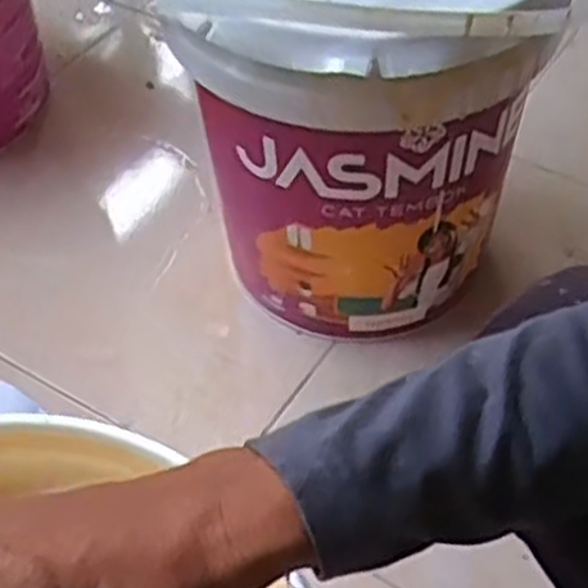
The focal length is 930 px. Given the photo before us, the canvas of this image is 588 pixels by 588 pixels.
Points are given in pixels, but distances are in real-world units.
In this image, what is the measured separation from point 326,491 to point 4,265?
708 millimetres

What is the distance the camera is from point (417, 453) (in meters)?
0.296

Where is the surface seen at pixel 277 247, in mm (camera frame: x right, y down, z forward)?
(-13, -38, 775)

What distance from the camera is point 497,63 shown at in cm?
61.0

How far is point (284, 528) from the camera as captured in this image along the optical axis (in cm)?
28.0

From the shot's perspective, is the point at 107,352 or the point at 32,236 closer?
the point at 107,352

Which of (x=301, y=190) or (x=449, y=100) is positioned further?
(x=301, y=190)

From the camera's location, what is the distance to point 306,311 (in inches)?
32.69

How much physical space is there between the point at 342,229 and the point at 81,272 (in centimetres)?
31.9

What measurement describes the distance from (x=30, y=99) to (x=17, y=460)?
2.146 feet

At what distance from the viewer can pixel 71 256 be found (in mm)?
938

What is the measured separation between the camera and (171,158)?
1029mm

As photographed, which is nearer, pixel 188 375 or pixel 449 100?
pixel 449 100

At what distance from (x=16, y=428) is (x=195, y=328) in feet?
1.479

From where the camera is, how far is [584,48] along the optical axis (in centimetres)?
108.9

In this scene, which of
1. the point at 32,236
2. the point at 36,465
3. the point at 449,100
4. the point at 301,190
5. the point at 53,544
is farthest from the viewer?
the point at 32,236

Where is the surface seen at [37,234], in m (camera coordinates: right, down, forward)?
(-0.258, -0.060, 0.952)

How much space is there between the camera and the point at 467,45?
568mm

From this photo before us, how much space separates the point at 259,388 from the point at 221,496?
0.532 meters

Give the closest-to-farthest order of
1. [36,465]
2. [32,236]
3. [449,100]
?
1. [36,465]
2. [449,100]
3. [32,236]

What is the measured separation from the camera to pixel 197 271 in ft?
2.986

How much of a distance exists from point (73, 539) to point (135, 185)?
2.553 ft

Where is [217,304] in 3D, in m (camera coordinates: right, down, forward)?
(-0.072, 0.011, 0.888)
